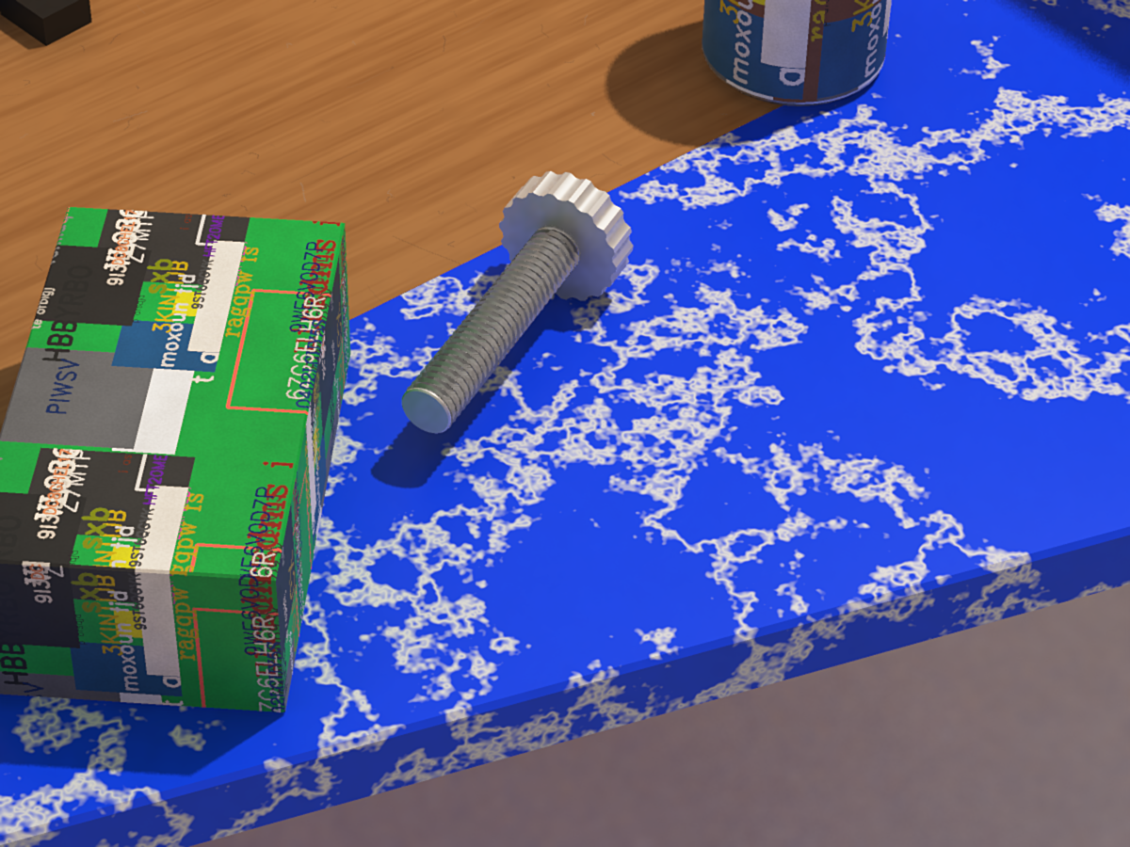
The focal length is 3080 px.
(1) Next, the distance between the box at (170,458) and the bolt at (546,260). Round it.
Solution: 7 in
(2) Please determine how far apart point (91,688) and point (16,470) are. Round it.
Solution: 3 in
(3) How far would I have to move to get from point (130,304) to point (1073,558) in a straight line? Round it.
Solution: 13 in
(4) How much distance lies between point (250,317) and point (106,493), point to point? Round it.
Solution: 4 in
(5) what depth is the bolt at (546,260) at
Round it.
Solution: 43 in
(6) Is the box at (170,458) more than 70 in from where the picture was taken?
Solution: No
